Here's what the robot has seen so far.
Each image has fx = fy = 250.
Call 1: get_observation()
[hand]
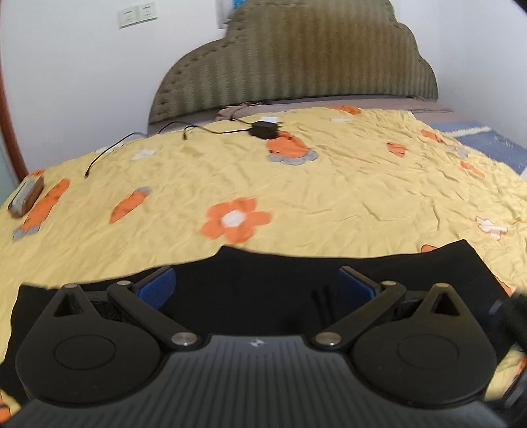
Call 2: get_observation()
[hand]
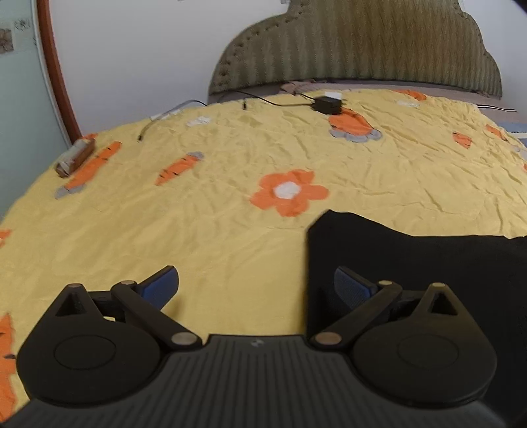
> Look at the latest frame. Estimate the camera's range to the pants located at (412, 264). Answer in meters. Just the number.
0.164
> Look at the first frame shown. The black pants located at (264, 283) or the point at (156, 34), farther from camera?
point at (156, 34)
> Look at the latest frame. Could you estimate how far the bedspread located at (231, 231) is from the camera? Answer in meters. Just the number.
0.257
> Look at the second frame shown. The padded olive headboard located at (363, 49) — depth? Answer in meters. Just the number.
0.896
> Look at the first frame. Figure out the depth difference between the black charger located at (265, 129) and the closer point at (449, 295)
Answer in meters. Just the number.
0.515
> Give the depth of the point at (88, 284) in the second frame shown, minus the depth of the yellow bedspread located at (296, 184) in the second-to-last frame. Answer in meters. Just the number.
-0.199
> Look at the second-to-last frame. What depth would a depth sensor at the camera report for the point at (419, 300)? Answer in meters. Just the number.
0.077
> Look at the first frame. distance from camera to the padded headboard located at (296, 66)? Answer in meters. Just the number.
1.050
